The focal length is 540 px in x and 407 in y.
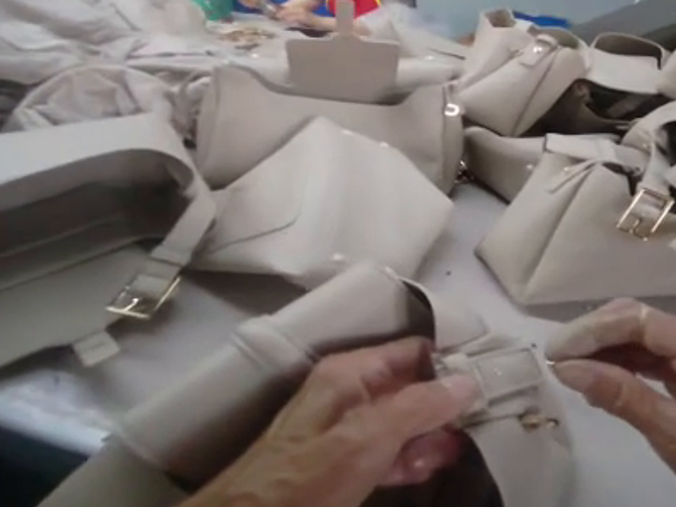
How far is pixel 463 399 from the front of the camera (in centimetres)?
23.6

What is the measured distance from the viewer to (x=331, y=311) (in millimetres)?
272

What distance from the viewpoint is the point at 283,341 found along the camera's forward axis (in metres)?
0.27

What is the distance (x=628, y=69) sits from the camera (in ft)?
2.01

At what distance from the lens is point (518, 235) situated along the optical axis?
18.75 inches

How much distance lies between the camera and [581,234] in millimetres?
412

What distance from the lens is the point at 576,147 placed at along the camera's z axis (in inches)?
18.17

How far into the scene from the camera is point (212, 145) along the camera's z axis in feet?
2.07

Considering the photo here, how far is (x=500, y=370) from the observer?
25.8cm
